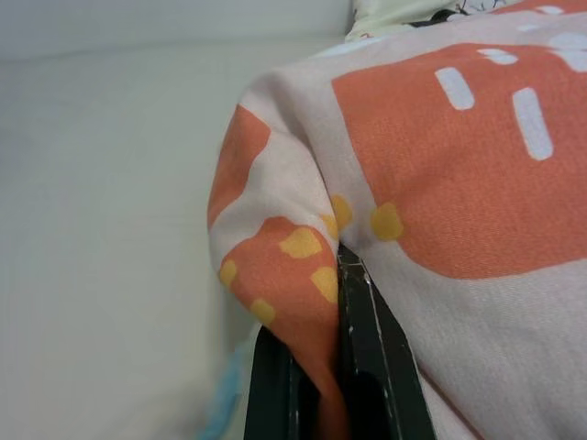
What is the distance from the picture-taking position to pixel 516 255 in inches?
3.24

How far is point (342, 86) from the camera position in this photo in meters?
0.120

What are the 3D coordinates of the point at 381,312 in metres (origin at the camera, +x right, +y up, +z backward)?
(0.017, -0.019, -0.075)

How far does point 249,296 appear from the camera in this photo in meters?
0.075

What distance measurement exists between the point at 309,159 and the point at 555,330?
0.073m

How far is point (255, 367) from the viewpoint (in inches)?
2.64

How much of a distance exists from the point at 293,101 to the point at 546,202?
77 millimetres

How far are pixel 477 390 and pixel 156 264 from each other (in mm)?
417

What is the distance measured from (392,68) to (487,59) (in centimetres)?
2.8

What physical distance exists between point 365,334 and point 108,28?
0.962 m

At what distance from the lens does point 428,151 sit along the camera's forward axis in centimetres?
9.8

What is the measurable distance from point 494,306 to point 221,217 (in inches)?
2.83

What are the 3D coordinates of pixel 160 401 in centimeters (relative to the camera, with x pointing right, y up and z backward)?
(-12.9, -17.1, -35.0)

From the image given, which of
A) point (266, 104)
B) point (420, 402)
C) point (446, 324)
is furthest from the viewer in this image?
point (266, 104)

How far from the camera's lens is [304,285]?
7.5 centimetres

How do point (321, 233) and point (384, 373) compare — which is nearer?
point (384, 373)

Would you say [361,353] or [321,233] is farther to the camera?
[321,233]

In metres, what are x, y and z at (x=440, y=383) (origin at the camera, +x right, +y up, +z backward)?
(0.030, -0.035, -0.079)

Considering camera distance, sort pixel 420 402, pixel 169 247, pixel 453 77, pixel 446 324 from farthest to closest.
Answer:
pixel 169 247 > pixel 453 77 > pixel 446 324 > pixel 420 402

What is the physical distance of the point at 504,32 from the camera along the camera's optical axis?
143 millimetres

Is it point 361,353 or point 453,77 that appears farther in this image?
point 453,77

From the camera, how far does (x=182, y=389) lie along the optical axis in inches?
14.15

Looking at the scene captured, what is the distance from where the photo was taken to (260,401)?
0.062 m
